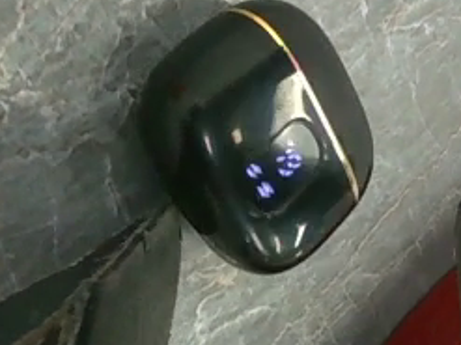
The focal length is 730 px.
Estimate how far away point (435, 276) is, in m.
0.224
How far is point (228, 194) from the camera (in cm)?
13.6
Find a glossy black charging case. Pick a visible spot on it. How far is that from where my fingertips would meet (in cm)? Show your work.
Where the fingertips would meet: pixel (315, 215), depth ≈ 14.9 cm
Glossy black charging case: pixel (252, 122), depth ≈ 13.4 cm
Forward = object depth - fingertip depth = 13.4 - 14.9 = -1.5 cm
Right of the fingertips ≈ -1.1 cm
Down from the fingertips ≈ -1.9 cm
Total distance = √(forward² + right² + down²) = √((-1.5)² + (-1.1)² + (-1.9)²) = 2.7 cm
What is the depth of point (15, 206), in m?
0.130
